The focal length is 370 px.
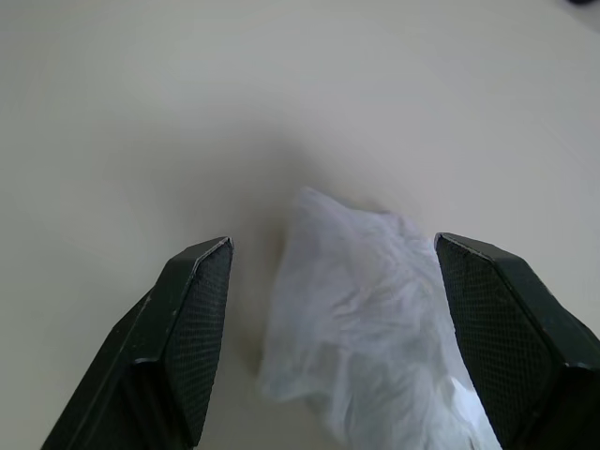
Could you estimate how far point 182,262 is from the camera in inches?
2.92

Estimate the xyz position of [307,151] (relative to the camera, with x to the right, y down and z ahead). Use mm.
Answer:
(5, -29, 148)

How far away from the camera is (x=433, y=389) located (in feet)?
0.341

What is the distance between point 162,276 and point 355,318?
0.058 m

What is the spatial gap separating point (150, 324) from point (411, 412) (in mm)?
76

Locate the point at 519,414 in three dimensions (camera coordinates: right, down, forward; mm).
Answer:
(39, 33, 64)

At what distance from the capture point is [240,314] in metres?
0.101

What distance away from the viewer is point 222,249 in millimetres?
90

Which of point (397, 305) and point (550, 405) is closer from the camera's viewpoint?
point (550, 405)

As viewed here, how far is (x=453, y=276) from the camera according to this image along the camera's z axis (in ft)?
0.298

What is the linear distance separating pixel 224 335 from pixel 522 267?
70 mm

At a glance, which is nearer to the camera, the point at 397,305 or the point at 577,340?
the point at 577,340

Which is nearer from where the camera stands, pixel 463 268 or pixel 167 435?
pixel 167 435

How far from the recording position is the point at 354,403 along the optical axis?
0.097m

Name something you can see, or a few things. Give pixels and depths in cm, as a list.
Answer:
- crumpled white tissue [366,319]: 10.7 cm

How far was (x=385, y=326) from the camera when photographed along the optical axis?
10.7 cm

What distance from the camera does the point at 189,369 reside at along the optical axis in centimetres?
6.6

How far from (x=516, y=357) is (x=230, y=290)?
0.070 meters
